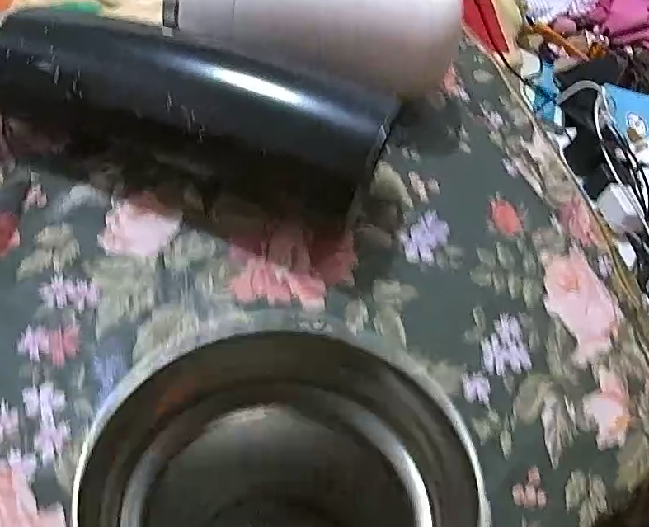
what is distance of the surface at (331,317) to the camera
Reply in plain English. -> The camera depth at the surface at (331,317) is 20.1 centimeters.
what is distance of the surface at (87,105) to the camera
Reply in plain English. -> The camera depth at the surface at (87,105) is 19.0 centimeters.
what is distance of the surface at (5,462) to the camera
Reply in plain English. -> The camera depth at the surface at (5,462) is 14.8 centimeters.
